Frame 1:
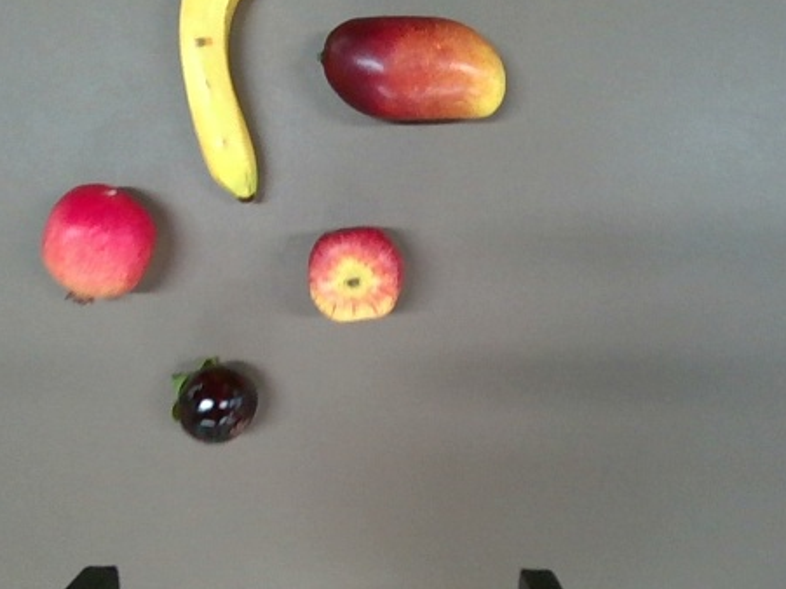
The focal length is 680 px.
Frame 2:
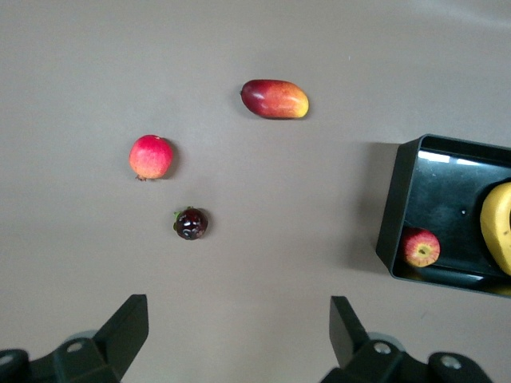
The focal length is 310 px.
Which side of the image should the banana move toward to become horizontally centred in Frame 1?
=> right
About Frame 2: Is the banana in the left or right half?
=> right
